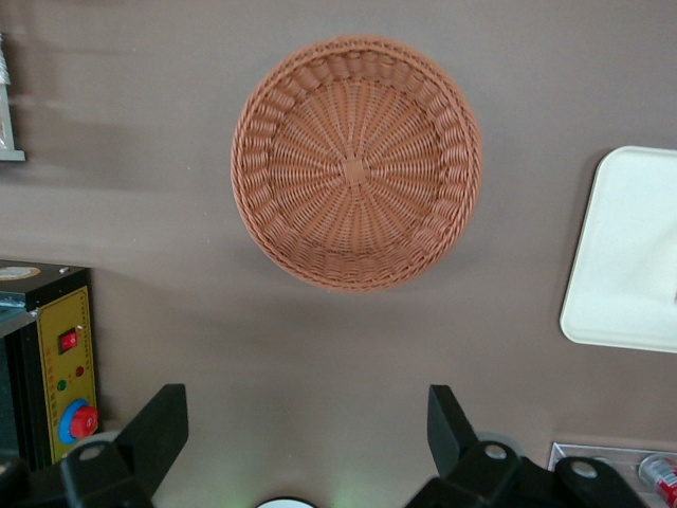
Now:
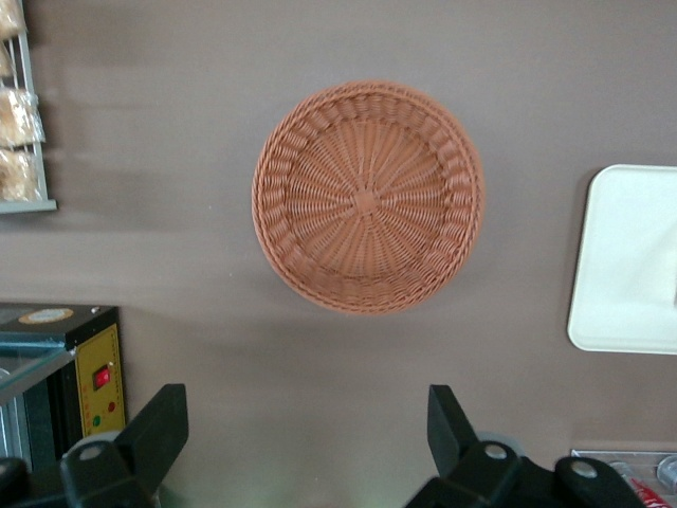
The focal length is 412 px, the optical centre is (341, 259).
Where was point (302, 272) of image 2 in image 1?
[282, 243]
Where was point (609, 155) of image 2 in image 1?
[620, 135]
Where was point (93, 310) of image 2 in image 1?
[62, 270]
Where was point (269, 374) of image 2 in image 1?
[245, 347]
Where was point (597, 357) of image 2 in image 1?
[588, 350]
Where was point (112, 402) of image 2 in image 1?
[80, 367]
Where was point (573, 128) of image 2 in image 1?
[585, 103]
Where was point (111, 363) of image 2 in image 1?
[80, 326]
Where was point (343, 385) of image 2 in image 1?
[321, 363]
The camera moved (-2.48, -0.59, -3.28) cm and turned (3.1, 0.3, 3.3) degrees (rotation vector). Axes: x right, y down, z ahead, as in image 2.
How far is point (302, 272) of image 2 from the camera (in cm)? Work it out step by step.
Match in image 1: (282, 243)
Lens distortion: small
Without the rotation = (282, 243) rotated by (-3.1, -0.3, -3.3) degrees = (280, 269)
Parallax in x = 280 − 302 = -22 px
Pixels from centre = 280 − 341 = -61 px
Depth = (focal length × move right − pixels from centre × move ahead) / parallax = (412 × (-2.48) − (-61) × (-3.28)) / (-22) = (-1021.76 − 200.08) / (-22) = -1221.84 / (-22) = 55.5 cm
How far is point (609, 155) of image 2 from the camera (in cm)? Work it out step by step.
Match in image 1: (620, 135)
Lens distortion: small
Without the rotation = (620, 135) rotated by (-3.1, -0.3, -3.3) degrees = (606, 144)
Parallax in y = 144 − 155 = -11 px
Pixels from centre = 144 − 259 = -115 px
Depth = (focal length × move down − pixels from centre × move ahead) / parallax = (412 × (-0.59) − (-115) × (-3.28)) / (-11) = (-243.08 − 377.2) / (-11) = -620.28 / (-11) = 56.4 cm
